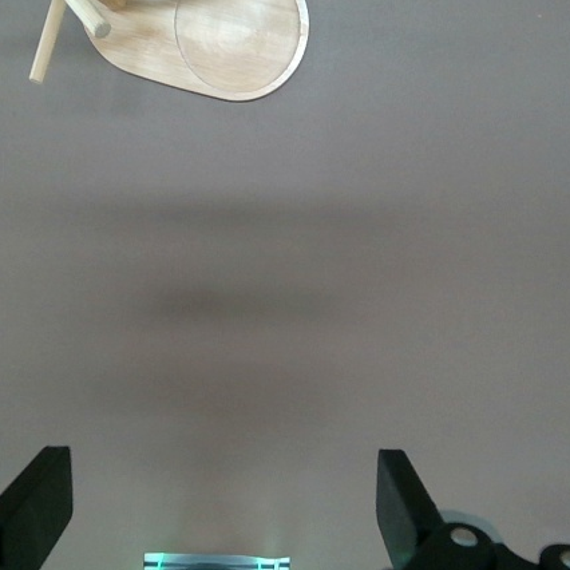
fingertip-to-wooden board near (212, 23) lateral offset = 1.4 inches to the left.
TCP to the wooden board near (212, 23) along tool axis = 13.8 inches.
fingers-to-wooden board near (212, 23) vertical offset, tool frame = 10.2 inches up.
